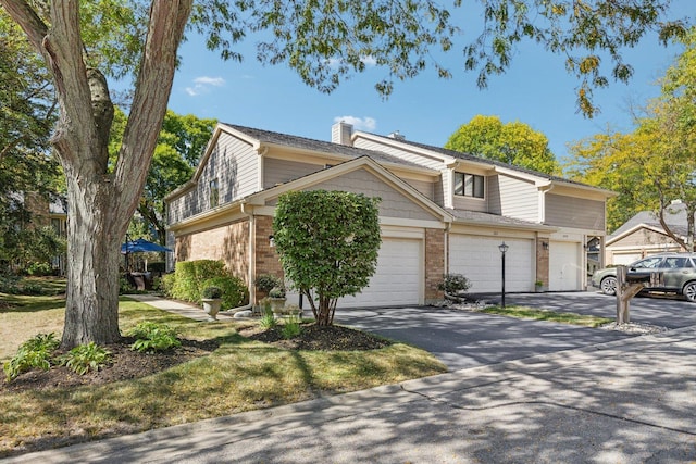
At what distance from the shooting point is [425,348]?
24.5 feet

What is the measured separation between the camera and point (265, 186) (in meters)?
13.8

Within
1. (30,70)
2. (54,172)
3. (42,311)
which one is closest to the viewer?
(42,311)

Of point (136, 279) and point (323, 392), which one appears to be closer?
point (323, 392)

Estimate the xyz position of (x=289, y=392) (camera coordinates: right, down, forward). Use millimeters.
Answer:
(-716, 1979, 5195)

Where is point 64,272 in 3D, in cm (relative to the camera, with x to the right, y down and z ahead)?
(-1803, 256, 2689)

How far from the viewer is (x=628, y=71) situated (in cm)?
753

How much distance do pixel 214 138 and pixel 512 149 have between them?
29897mm

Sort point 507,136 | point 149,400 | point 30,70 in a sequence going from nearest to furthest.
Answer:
point 149,400
point 30,70
point 507,136

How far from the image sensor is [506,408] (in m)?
4.75

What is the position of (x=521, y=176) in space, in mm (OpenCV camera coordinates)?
(7936, -2538, 19328)

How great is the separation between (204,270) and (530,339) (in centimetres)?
908

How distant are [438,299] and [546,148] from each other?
1248 inches

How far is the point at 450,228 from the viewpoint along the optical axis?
608 inches

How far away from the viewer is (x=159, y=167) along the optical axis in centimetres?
2645

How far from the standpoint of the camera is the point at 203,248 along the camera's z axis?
599 inches

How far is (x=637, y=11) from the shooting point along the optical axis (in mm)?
7258

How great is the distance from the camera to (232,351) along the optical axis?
6520mm

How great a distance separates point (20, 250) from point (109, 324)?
45.4 feet

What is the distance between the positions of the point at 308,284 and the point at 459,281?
24.5 feet

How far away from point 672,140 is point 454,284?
55.8 feet

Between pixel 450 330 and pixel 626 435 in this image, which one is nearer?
pixel 626 435
